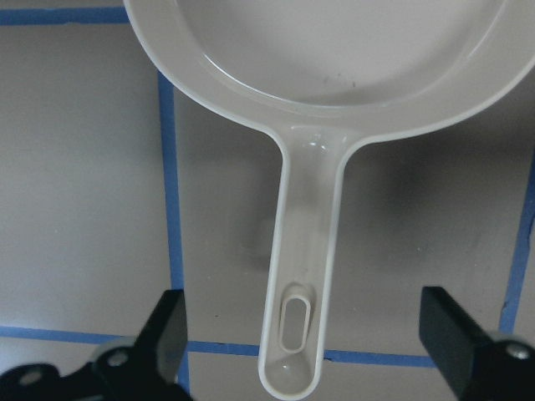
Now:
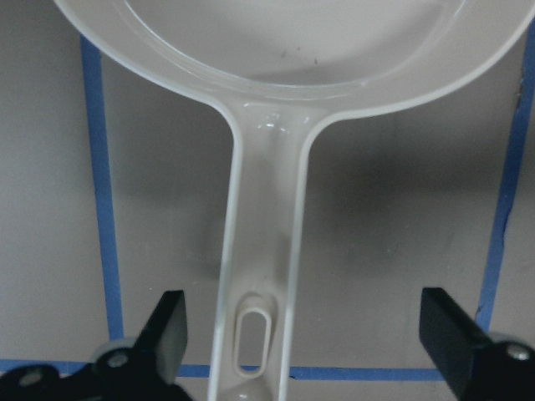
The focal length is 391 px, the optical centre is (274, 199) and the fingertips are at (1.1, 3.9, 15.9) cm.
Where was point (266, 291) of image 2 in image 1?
[307, 281]
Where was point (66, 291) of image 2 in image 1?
[139, 279]
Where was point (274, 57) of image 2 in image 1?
[318, 82]
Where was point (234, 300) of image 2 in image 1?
[280, 288]
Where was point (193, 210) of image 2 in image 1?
[246, 212]
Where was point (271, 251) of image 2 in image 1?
[311, 248]
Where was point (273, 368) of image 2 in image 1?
[311, 346]
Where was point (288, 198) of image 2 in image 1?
[326, 205]
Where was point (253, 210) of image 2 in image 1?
[296, 214]
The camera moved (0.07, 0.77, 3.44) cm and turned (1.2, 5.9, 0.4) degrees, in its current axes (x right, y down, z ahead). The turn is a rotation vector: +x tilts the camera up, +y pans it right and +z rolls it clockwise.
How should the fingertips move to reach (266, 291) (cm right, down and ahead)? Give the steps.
Match in image 1: (307, 281)
Lens distortion: small
Corrected for the turn = (307, 281) rotated by (-1.2, -5.9, -0.4) degrees = (267, 289)
Parallax in y = 289 - 291 = -2 px, too small to triangulate
Depth ≈ 16.6 cm
Right of the camera = (x - centre x) × depth / focal length = (266 - 274) × 16.6 / 391 = -0.3 cm
Down from the camera = (y - centre y) × depth / focal length = (291 - 199) × 16.6 / 391 = 3.9 cm
Offset = (right, down, depth) - fingertips = (-0.3, 3.9, 16.6) - (1.1, 3.9, 15.9) = (-1.4, 0.0, 0.7) cm
Would closing now pinch that exact spot? maybe
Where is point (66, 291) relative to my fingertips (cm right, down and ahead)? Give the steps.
Match in image 1: (139, 279)
Lens distortion: small
Corrected for the turn = (139, 279) rotated by (-1.2, -5.9, -0.4) degrees = (92, 292)
Parallax in x = 92 - 66 = 26 px
Pixels from centre = 92 - 274 = -182 px
Depth = (focal length × move right - pixels from centre × move ahead) / parallax = (391 × 0.07 - (-182) × 3.44) / 26 = (27.37 - (-626.08)) / 26 = 653.45 / 26 = 25.1 cm
Right of the camera = (x - centre x) × depth / focal length = (66 - 274) × 25.1 / 391 = -13.4 cm
Down from the camera = (y - centre y) × depth / focal length = (291 - 199) × 25.1 / 391 = 5.9 cm
Offset = (right, down, depth) - fingertips = (-13.4, 5.9, 25.1) - (1.1, 3.9, 15.9) = (-14.5, 2.0, 9.2) cm
Would closing now pinch that exact spot? no
